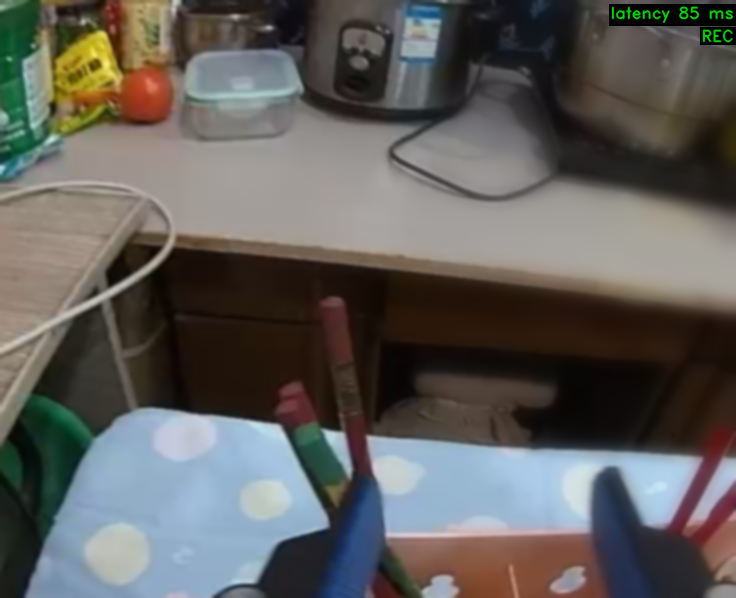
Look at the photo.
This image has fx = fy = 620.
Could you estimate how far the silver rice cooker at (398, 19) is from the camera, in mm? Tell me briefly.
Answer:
About 717 mm from the camera.
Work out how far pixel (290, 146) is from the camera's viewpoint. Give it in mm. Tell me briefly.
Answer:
737 mm, roughly.
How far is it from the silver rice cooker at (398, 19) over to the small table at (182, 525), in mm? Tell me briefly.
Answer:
Somewhere around 620 mm.
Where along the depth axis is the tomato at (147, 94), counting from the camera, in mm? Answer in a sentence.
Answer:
I'd say 747 mm.
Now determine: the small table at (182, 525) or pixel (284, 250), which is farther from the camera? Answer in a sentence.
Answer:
Pixel (284, 250), it's more distant.
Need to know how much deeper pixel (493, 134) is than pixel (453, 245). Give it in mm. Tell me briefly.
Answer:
232 mm behind.
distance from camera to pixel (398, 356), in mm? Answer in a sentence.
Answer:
That's 1094 mm.
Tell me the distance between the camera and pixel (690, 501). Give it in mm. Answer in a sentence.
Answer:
The camera is 213 mm from pixel (690, 501).
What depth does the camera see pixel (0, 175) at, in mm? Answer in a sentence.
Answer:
I'd say 617 mm.
